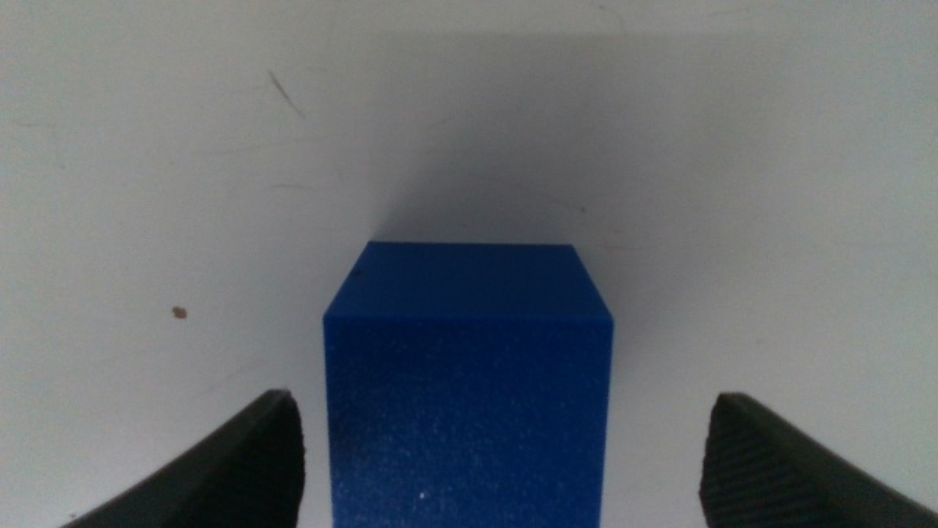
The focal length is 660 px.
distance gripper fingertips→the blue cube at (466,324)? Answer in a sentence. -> Distance from the claw tips to the blue cube at (466,324) is estimated at 2.2 centimetres.
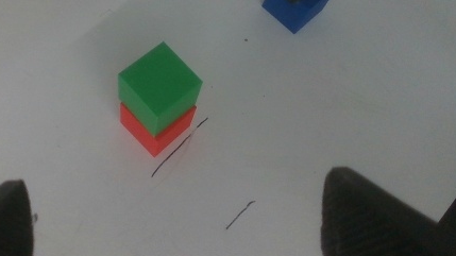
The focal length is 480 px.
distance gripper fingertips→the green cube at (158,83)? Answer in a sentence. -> Distance from the claw tips to the green cube at (158,83) is estimated at 26.0 centimetres.
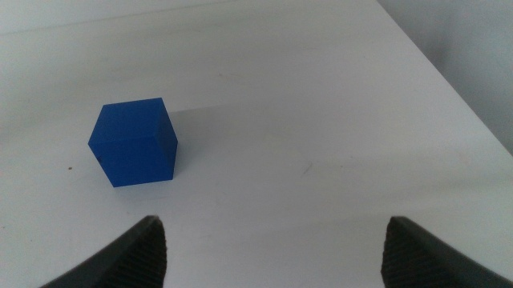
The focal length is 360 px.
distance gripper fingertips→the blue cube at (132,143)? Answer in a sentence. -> Distance from the claw tips to the blue cube at (132,143) is estimated at 19.3 centimetres.
